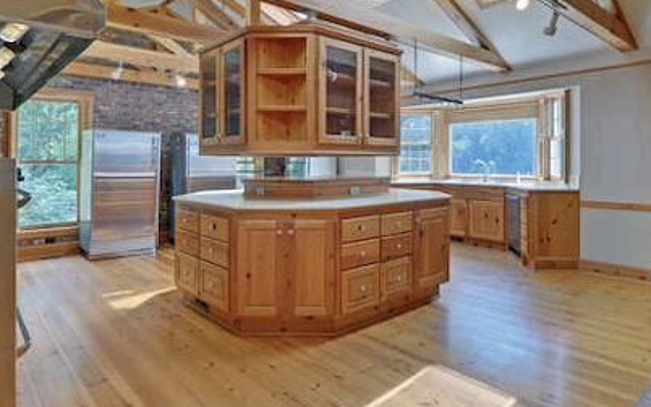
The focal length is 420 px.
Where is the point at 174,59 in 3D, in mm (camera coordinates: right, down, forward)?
(-2011, -1952, 5608)

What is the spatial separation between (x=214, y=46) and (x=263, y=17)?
258 cm

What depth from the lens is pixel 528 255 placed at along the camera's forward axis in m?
5.01

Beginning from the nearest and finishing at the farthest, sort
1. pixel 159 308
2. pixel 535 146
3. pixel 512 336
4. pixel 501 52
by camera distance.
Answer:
pixel 512 336 < pixel 159 308 < pixel 501 52 < pixel 535 146

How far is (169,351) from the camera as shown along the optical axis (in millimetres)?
3014

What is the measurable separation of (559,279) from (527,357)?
2092 millimetres

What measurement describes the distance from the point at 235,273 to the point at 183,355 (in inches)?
23.7

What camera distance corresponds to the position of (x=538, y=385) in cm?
247

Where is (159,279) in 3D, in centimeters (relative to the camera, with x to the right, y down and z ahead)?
(-173, 77, 469)

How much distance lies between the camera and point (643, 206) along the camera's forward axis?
431 centimetres

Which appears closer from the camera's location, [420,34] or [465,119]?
[420,34]

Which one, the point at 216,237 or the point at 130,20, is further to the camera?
the point at 130,20

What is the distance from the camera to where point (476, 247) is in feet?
20.4

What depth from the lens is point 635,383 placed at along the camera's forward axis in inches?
96.1

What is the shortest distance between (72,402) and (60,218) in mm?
4183

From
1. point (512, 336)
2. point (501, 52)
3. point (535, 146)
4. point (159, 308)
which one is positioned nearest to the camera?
point (512, 336)

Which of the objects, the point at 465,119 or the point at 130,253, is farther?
the point at 465,119

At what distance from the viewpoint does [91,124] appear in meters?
5.92

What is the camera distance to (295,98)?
3.71 metres

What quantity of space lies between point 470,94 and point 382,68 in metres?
2.56

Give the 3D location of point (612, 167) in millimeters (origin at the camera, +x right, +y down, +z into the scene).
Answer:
(3184, -406, 4499)

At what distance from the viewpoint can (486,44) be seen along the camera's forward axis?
5216mm

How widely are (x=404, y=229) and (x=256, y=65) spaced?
1857 mm
